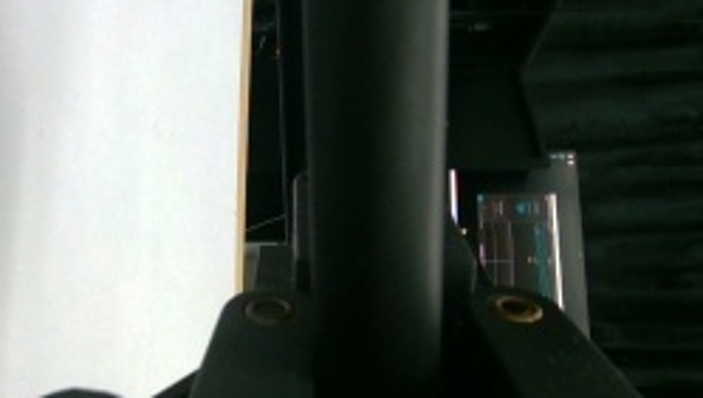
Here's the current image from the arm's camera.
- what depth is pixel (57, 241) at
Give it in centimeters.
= 21.2
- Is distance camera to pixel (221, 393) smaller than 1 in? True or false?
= False
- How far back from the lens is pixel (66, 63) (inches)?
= 8.6
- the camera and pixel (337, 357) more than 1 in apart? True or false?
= True
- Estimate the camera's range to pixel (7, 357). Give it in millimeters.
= 184
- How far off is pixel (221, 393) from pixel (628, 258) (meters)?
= 2.425
